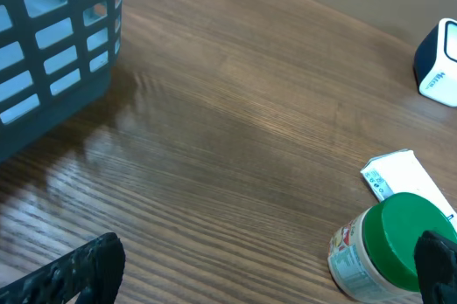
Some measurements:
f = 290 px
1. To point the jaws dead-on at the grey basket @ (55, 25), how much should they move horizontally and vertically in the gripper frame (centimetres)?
left 13.3; up 6.3
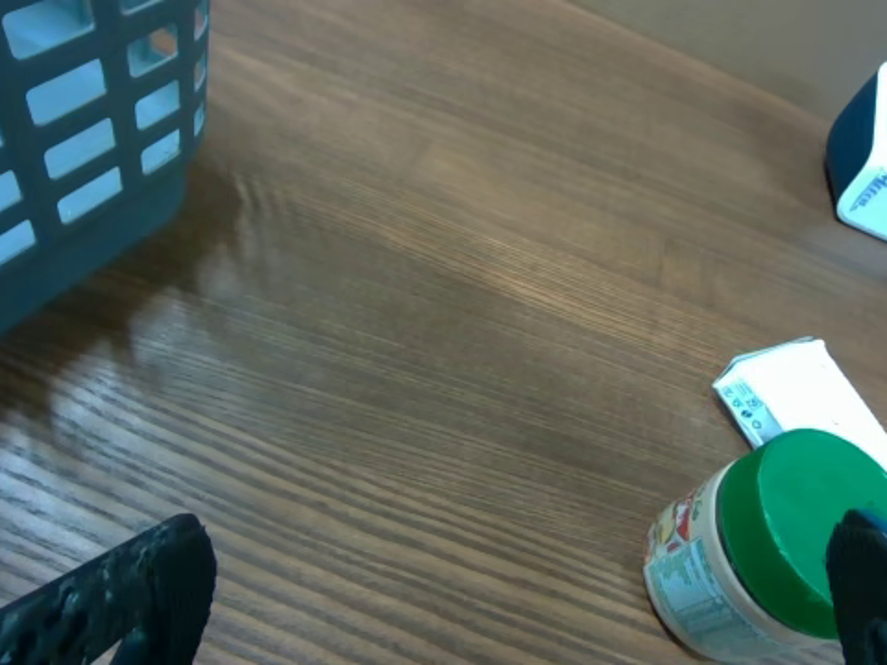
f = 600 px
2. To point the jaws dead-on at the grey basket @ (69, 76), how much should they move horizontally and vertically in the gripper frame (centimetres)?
left 13.4; up 6.3
